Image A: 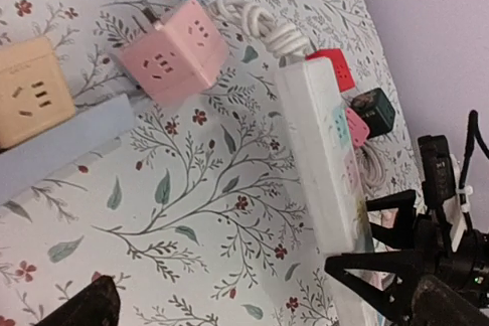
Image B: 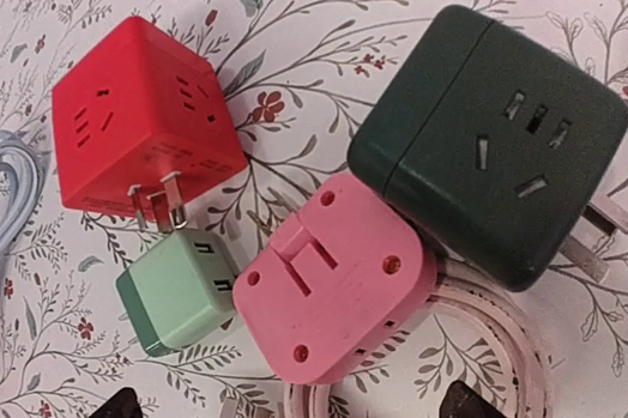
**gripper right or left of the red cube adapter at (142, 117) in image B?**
right

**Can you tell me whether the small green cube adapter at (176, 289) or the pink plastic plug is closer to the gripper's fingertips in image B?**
the pink plastic plug

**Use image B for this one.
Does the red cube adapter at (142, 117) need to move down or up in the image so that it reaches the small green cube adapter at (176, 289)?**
down

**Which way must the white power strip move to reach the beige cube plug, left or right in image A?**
left

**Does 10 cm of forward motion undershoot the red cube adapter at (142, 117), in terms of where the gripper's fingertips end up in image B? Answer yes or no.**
no

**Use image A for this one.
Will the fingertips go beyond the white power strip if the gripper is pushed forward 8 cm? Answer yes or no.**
no

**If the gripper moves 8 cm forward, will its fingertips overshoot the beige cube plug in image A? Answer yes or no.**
no

